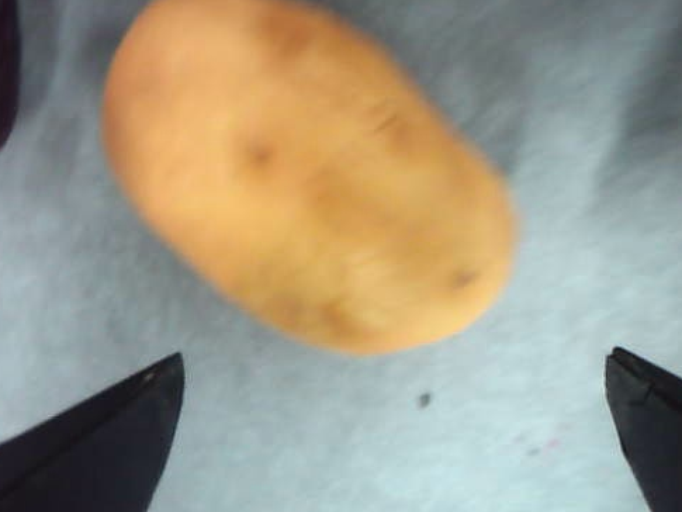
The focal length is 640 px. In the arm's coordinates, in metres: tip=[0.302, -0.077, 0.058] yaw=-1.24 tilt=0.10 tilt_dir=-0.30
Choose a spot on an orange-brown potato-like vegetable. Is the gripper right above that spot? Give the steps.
Orange-brown potato-like vegetable: pixel (308, 163)
Where the gripper would land: (393, 356)
Error right in the picture: about -0.016 m
Error up in the picture: about 0.043 m
Picture right, in the arm's axes = (cos(yaw), sin(yaw)) = (cos(-1.24), sin(-1.24)) = (0.325, -0.946)
Picture up, in the arm's axes = (-sin(yaw), cos(yaw)) = (0.946, 0.325)
Move = error right * picture right + error up * picture up = -0.016 * (0.325, -0.946) + 0.043 * (0.946, 0.325) = (0.035, 0.029) m
Goal = tip + move = (0.302, -0.077) + (0.035, 0.029) = (0.337, -0.048) m
Length of the move = sqrt(0.035^2 + 0.029^2) = 0.045 m
Lined up (within 0.02 m)? 0.045 >= 0.02, so no
